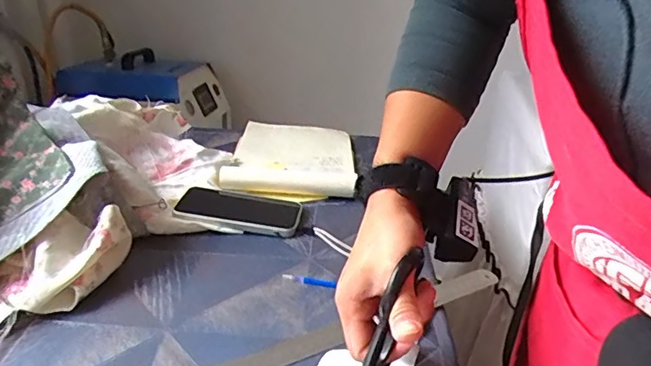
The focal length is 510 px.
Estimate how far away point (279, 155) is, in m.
0.796
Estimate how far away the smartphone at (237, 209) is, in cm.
64.5
